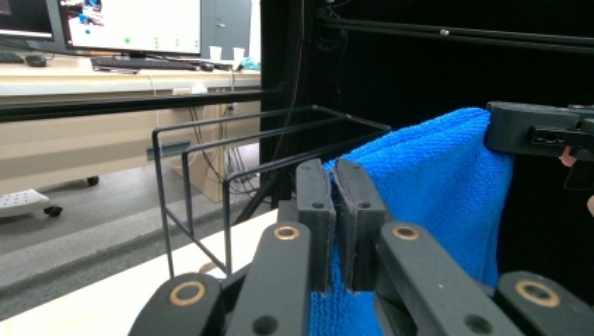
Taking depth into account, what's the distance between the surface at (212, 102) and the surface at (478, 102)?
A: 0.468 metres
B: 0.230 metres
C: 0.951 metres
C
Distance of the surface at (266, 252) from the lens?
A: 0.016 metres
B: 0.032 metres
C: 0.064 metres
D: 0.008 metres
C
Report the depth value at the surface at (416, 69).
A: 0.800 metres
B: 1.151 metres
B
